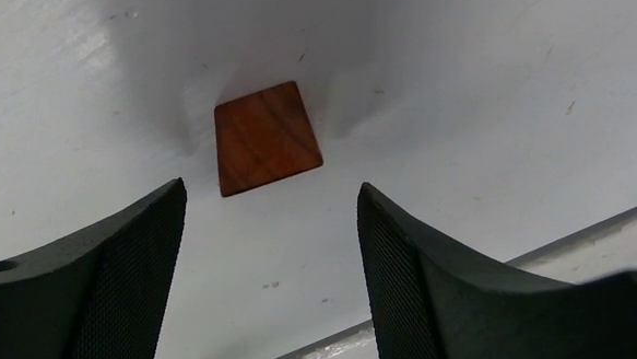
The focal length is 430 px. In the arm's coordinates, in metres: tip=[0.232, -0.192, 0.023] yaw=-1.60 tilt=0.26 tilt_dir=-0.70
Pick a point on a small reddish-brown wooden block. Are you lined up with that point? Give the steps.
Small reddish-brown wooden block: at (267, 142)
Where the gripper would land: (262, 150)
Gap right in the picture ≈ 0.000 m
Gap up in the picture ≈ 0.019 m
Picture right, in the arm's axes = (cos(yaw), sin(yaw)) = (cos(-1.60), sin(-1.60)) = (-0.029, -1.000)
Picture up, in the arm's axes = (-sin(yaw), cos(yaw)) = (1.000, -0.029)
Move = gap right * picture right + gap up * picture up = 0.000 * (-0.029, -1.000) + 0.019 * (1.000, -0.029) = (0.019, -0.001) m
Target = tip + move = (0.232, -0.192) + (0.019, -0.001) = (0.251, -0.193) m
Distance to move = sqrt(0.019^2 + (-0.001)^2) = 0.019 m
Lined up (within 0.02 m)? 0.019 < 0.02, so yes
